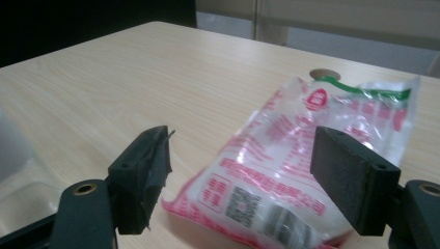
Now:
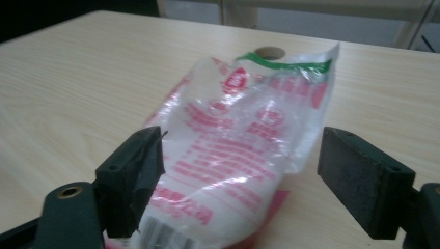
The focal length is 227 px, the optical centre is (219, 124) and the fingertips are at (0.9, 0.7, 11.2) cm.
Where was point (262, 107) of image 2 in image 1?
[346, 123]
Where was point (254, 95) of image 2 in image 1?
[337, 114]
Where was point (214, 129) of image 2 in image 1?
[306, 139]
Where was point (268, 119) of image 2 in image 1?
[354, 134]
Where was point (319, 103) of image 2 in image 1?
[400, 126]
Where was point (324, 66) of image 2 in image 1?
[401, 95]
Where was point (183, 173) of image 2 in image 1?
[291, 173]
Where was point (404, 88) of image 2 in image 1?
out of view
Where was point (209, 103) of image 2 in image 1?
[296, 116]
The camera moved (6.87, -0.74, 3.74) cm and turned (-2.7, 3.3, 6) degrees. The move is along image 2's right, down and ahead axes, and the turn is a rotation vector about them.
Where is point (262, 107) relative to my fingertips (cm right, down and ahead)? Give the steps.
Match in image 1: (346, 123)
Lens distortion: small
Corrected for the turn = (346, 123) rotated by (2.7, -3.3, -6) degrees = (328, 100)
Parallax in x = 328 - 262 = 66 px
Pixels from centre = 328 - 219 = 109 px
Depth = (focal length * move right - pixels from centre * move ahead) / parallax = (227 * 6.87 - 109 * 3.74) / 66 = (1559.49 - 407.66) / 66 = 1151.83 / 66 = 17.5 cm
Right of the camera = (x - centre x) * depth / focal length = (262 - 219) * 17.5 / 227 = 3.3 cm
Down from the camera = (y - centre y) * depth / focal length = (107 - 124) * 17.5 / 227 = -1.3 cm
Offset = (right, down, depth) - fingertips = (3.3, -1.3, 17.5) - (0.9, 0.7, 11.2) = (2.4, -2.0, 6.3) cm
Between the fingers? no
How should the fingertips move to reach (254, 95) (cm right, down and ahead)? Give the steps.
Match in image 1: (337, 114)
Lens distortion: small
Corrected for the turn = (337, 114) rotated by (2.7, -3.3, -6) degrees = (319, 92)
Parallax in x = 319 - 254 = 65 px
Pixels from centre = 319 - 219 = 100 px
Depth = (focal length * move right - pixels from centre * move ahead) / parallax = (227 * 6.87 - 100 * 3.74) / 65 = (1559.49 - 374) / 65 = 1185.49 / 65 = 18.2 cm
Right of the camera = (x - centre x) * depth / focal length = (254 - 219) * 18.2 / 227 = 2.8 cm
Down from the camera = (y - centre y) * depth / focal length = (95 - 124) * 18.2 / 227 = -2.3 cm
Offset = (right, down, depth) - fingertips = (2.8, -2.3, 18.2) - (0.9, 0.7, 11.2) = (1.9, -3.0, 7.0) cm
Between the fingers? no
